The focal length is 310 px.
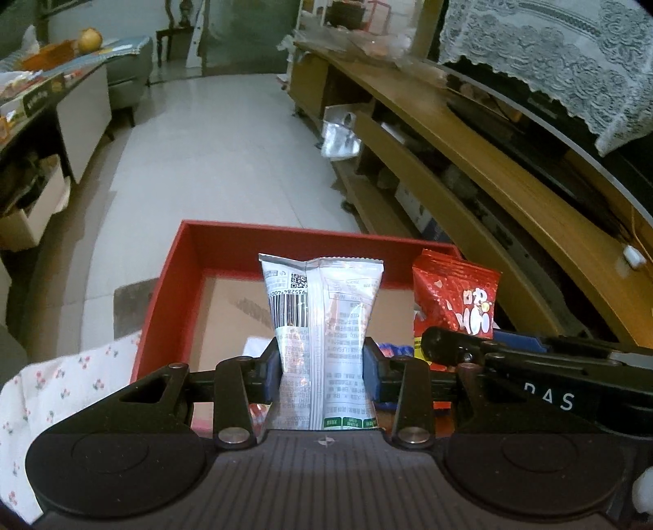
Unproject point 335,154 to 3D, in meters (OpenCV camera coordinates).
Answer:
(0.029, -0.349, 0.838)

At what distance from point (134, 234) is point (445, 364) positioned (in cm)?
82.9

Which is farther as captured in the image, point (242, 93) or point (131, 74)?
point (242, 93)

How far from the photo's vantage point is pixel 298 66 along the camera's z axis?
1128 mm

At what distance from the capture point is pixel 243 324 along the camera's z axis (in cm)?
28.6

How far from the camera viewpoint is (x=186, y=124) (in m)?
1.19

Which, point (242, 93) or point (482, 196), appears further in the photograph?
point (242, 93)

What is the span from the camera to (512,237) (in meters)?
0.39

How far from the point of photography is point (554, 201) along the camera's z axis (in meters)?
0.37

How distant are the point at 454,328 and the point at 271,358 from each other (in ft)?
0.37

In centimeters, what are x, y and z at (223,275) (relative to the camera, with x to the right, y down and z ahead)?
(-11.0, 0.1, 31.8)

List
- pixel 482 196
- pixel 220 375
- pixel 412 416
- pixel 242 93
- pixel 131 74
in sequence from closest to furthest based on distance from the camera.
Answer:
1. pixel 412 416
2. pixel 220 375
3. pixel 482 196
4. pixel 131 74
5. pixel 242 93

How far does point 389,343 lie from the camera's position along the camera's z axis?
297 millimetres

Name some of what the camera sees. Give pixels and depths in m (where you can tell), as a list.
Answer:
- long wooden TV cabinet (490, 171): 0.370 m
- silver-white snack packet (320, 310): 0.143 m
- cherry-print cloth (49, 383)
- red box (172, 281): 0.241 m

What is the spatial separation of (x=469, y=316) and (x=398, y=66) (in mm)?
867

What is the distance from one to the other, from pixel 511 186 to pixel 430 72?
24.16 inches

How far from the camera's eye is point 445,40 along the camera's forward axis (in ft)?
1.81

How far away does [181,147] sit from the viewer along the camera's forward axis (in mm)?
1040
